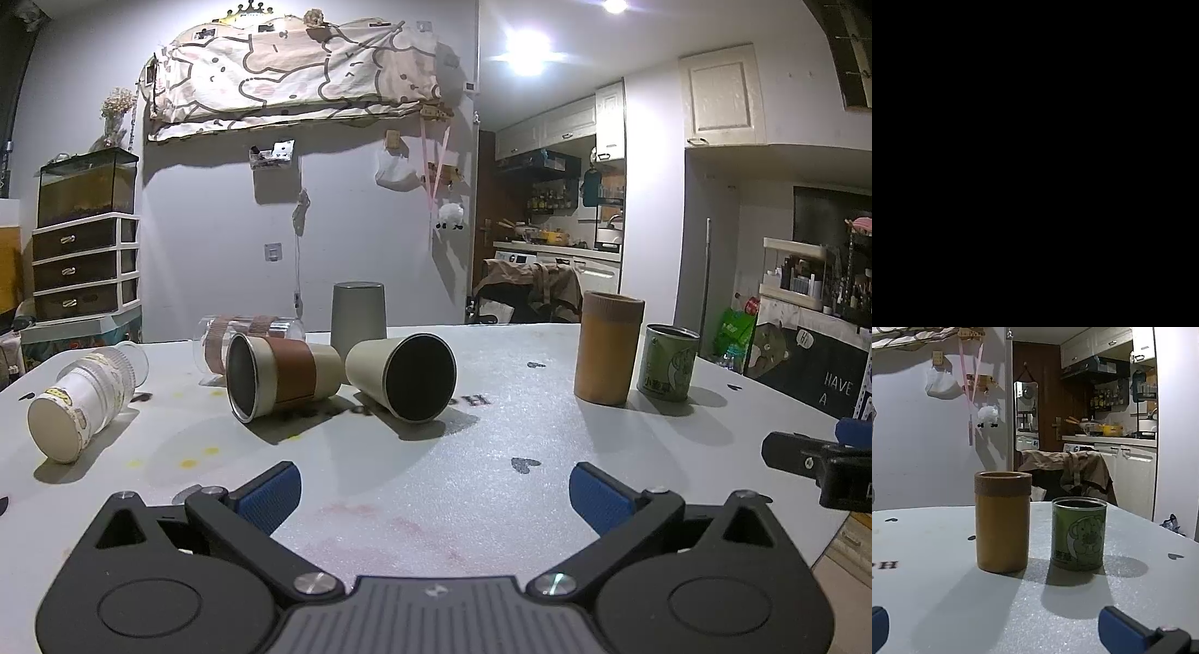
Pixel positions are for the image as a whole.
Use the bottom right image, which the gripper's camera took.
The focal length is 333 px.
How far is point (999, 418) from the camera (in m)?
1.348
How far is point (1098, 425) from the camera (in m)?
2.963
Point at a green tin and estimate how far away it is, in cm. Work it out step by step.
Pixel: (1079, 533)
Edges: (1051, 532), (1104, 536)
Span in pixels = √((1104 − 1051)² + (536 − 532)²) = 53 px
Real span ≈ 6.9 cm
Distance from the camera = focal length × real span / span in pixels = 333 × 6.9 / 53 = 43.4 cm
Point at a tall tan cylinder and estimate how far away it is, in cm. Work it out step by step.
Pixel: (1001, 528)
Edges: (975, 523), (1029, 523)
Span in pixels = 1029 − 975 = 54 px
Real span ≈ 6.9 cm
Distance from the camera = focal length × real span / span in pixels = 333 × 6.9 / 54 = 42.6 cm
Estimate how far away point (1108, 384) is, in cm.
314.2
